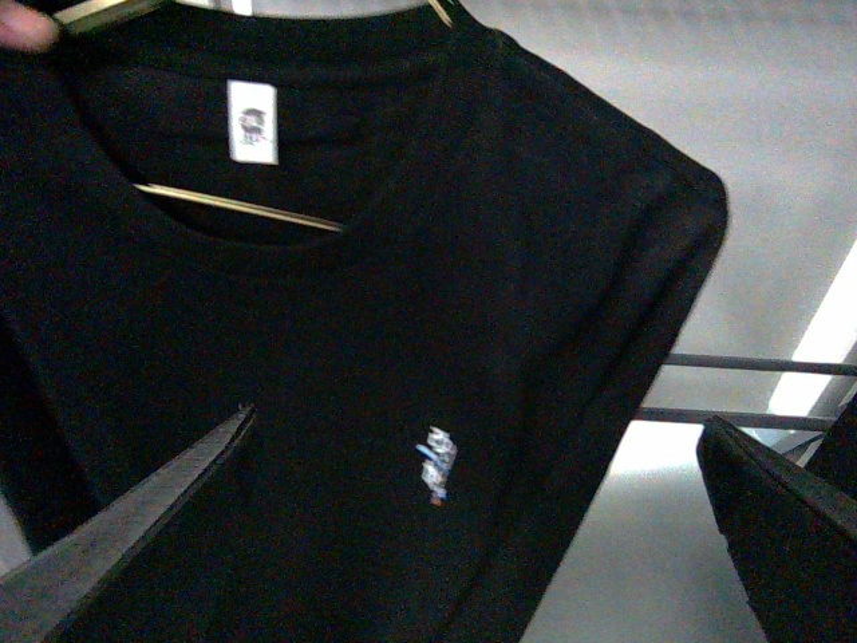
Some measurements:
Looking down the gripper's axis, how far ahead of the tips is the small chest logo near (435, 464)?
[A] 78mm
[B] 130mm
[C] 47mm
[B]
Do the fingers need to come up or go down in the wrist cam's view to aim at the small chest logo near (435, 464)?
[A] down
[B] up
[A]
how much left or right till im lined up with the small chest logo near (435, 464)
6mm left
